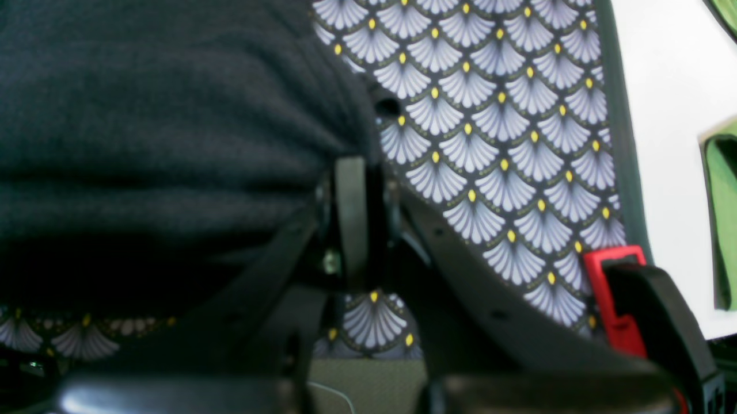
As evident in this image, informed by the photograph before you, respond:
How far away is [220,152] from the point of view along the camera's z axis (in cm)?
13.8

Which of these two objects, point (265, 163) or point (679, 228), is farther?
point (679, 228)

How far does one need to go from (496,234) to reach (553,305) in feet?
0.157

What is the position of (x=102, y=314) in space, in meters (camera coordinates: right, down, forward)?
(-0.123, 0.050, 0.144)

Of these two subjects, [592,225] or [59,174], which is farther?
[592,225]

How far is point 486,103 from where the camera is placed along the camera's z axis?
0.184 meters

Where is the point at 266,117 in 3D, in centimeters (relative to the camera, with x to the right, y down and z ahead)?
(-4.6, -4.1, 14.2)

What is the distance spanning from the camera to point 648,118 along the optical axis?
0.625 ft

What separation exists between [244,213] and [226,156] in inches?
1.02

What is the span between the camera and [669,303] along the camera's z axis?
0.463ft

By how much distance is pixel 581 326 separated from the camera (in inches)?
6.56

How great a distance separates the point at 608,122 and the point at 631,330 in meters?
0.117

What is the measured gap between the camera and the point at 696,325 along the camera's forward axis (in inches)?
5.35

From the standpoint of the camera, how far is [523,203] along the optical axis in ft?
0.572

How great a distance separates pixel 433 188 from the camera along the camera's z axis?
0.174 metres

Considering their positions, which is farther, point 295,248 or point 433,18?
point 433,18

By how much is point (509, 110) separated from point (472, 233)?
76 mm
